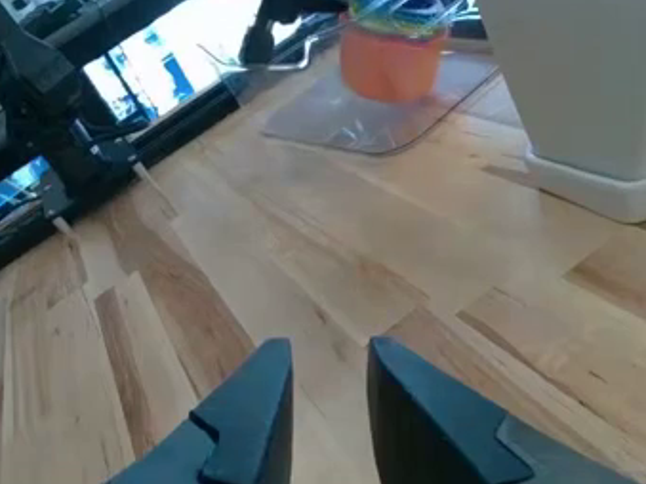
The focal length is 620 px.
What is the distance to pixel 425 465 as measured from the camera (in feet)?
0.253

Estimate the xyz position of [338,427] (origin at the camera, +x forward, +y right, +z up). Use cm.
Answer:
(28.5, 0.7, -8.6)

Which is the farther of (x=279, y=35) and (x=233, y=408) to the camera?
(x=279, y=35)

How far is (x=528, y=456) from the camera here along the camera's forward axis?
6.6 centimetres

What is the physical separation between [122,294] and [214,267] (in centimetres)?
9.1

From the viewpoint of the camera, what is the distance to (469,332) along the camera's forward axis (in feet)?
0.976

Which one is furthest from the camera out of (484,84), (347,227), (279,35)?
(279,35)

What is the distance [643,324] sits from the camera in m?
0.260

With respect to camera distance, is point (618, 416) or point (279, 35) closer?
point (618, 416)

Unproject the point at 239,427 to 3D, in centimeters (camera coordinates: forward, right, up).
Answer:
(6.9, -1.0, -2.1)

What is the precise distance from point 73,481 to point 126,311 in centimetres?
15.3

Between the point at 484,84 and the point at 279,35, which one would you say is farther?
the point at 279,35

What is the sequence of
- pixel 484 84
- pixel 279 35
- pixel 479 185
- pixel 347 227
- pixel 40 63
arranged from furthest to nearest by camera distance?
pixel 40 63
pixel 279 35
pixel 484 84
pixel 347 227
pixel 479 185

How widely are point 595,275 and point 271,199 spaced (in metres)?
0.274

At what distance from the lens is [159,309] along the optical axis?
443 millimetres

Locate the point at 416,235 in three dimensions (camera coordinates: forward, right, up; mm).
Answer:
(378, 56, 4)

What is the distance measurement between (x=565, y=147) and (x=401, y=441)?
0.852 feet

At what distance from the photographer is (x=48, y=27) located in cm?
107.4

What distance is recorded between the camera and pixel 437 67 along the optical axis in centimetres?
51.1

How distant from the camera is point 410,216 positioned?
395 millimetres

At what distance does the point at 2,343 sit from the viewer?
51.7 centimetres

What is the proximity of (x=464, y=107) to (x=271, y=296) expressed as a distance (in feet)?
0.699

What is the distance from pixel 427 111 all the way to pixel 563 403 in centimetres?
30.3
